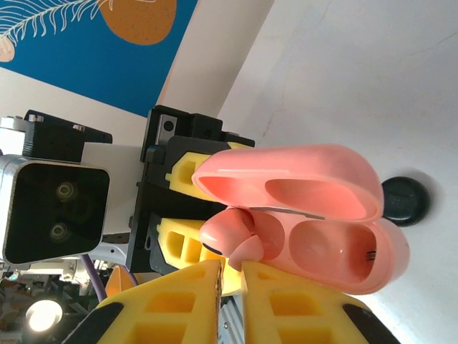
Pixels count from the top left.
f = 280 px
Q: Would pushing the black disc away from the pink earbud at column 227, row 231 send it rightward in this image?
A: yes
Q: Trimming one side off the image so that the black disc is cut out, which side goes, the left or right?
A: right
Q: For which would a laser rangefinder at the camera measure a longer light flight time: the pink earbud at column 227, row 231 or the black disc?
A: the black disc
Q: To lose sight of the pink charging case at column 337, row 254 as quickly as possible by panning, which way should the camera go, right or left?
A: left
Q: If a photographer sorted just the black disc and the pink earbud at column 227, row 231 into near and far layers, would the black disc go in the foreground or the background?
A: the background
